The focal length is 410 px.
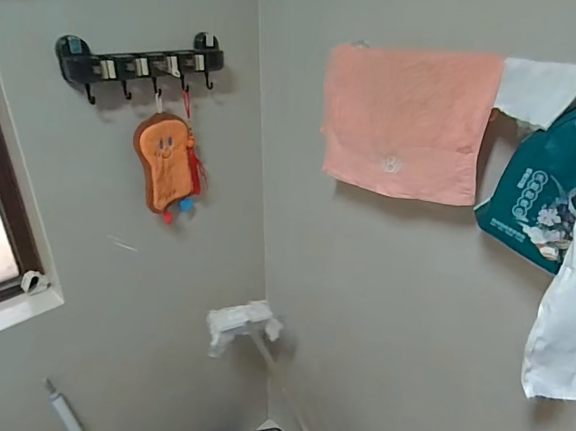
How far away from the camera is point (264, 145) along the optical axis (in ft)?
4.015

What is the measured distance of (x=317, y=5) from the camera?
1005 millimetres

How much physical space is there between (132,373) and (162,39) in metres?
0.954

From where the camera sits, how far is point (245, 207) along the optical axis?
1.309 meters

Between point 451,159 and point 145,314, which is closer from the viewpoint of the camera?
point 451,159

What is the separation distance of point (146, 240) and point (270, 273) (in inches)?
16.99

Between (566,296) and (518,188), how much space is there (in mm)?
170

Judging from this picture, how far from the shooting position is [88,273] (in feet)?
3.477

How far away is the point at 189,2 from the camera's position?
1.002 meters

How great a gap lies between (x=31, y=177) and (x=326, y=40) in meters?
0.746

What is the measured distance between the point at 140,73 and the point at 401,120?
0.538 m

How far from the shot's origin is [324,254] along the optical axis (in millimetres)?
1233

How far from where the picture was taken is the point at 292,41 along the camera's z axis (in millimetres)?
1070

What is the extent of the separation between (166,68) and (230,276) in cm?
70.9

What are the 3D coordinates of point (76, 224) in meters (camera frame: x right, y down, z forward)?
(-0.496, 0.020, 0.971)

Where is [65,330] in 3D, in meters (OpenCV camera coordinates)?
(-0.570, 0.294, 1.061)

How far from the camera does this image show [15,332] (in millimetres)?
961

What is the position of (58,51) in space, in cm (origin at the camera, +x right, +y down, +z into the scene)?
(-42.8, -30.8, 77.5)

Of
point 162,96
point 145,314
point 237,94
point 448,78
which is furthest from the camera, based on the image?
point 145,314

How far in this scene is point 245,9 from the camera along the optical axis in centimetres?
105.8

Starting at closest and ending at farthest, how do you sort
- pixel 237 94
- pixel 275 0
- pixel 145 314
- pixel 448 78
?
pixel 448 78
pixel 275 0
pixel 237 94
pixel 145 314

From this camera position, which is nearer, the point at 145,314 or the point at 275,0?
the point at 275,0

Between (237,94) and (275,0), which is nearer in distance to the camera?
(275,0)
